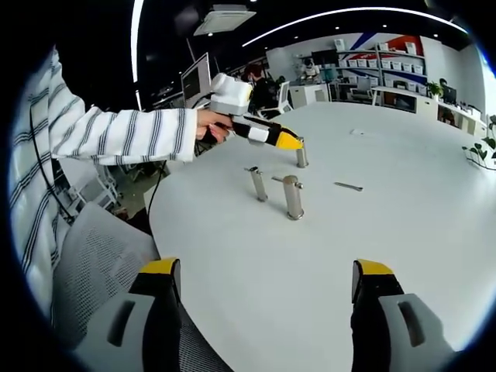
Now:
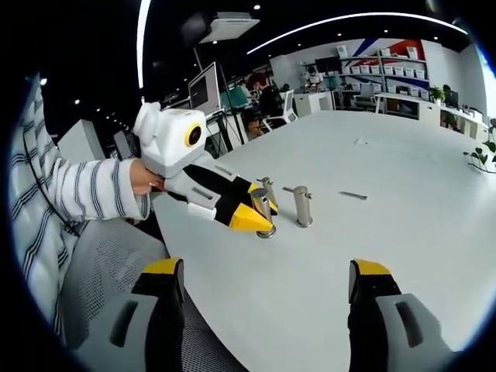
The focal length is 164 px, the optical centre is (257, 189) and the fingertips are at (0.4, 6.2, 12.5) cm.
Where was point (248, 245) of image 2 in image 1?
[237, 238]
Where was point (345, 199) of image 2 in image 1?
[339, 190]
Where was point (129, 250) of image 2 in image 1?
[119, 245]
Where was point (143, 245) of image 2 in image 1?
[133, 240]
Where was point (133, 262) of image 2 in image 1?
[124, 257]
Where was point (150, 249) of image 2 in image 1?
[140, 245]
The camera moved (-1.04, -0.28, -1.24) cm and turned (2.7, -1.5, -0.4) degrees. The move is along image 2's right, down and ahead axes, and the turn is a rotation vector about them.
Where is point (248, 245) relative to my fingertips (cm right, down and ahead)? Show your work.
Match in image 1: (237, 238)
Lens distortion: small
With the camera's turn undone = (237, 238) rotated by (-2.7, 1.5, 0.4) degrees = (241, 246)
Disparity in x = 241 − 248 = -7 px, too small to triangulate
Depth by eye ≈ 24.4 cm
Right of the camera ≈ -1.4 cm
Down from the camera ≈ 8.6 cm
Offset = (right, down, depth) − fingertips = (-1.4, 8.6, 24.4) − (0.4, 6.2, 12.5) = (-1.8, 2.4, 11.9) cm
Between the fingers? no
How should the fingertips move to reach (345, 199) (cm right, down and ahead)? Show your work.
Match in image 1: (339, 190)
Lens distortion: small
With the camera's turn undone = (339, 190) rotated by (-2.7, 1.5, 0.4) degrees = (345, 198)
Disparity in y = 198 − 199 = -1 px, too small to triangulate
Depth by eye ≈ 26.5 cm
Right of the camera ≈ 15.8 cm
Down from the camera ≈ 1.7 cm
Offset = (right, down, depth) − fingertips = (15.8, 1.7, 26.5) − (0.4, 6.2, 12.5) = (15.4, -4.5, 14.0) cm
Between the fingers? no
